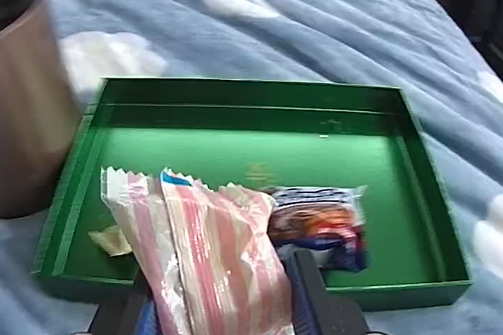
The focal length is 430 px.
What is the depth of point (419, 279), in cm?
29.0
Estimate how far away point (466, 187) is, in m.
0.347
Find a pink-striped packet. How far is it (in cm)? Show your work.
Location: (218, 278)
Edges: (152, 295), (282, 263)
Span in the image = sqrt((282 - 152)^2 + (295 - 263)^2) = 134 px
Actual span ≈ 3.3 cm
Distance from the camera = focal length * actual span / span in the image = 430 * 3.3 / 134 = 10.6 cm
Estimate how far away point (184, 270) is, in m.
0.100
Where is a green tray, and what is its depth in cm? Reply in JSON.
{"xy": [239, 138], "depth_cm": 39.5}
